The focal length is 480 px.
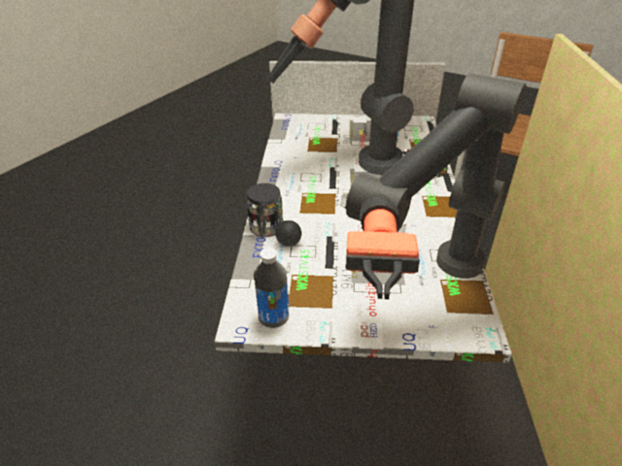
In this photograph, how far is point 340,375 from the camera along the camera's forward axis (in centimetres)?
181.8

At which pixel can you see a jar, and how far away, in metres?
(264, 209), 1.156 metres

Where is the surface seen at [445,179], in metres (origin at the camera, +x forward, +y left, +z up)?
(1.425, -0.401, 0.161)

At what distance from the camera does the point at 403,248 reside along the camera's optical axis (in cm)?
67.5

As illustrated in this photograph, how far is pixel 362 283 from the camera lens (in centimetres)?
108.5

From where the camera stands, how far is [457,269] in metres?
1.078

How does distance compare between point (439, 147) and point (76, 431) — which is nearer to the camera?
point (439, 147)

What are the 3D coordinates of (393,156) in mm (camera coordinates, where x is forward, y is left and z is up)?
(1451, -249, 231)

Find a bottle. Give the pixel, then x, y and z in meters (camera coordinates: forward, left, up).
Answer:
(271,290), at (0.919, 0.076, -0.111)

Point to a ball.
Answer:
(288, 233)

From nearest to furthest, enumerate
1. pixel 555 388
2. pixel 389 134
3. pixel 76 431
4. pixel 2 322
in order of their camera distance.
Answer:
1. pixel 389 134
2. pixel 555 388
3. pixel 76 431
4. pixel 2 322

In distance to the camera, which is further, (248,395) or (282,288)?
(248,395)

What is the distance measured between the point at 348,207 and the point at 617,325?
831 mm

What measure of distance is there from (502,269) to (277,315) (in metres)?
1.358

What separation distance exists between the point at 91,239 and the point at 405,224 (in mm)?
1866

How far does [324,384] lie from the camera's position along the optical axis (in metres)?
1.785

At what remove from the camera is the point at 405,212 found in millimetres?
842

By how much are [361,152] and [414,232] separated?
371mm

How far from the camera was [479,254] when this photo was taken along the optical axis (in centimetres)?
110.6

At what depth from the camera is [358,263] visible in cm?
67.7
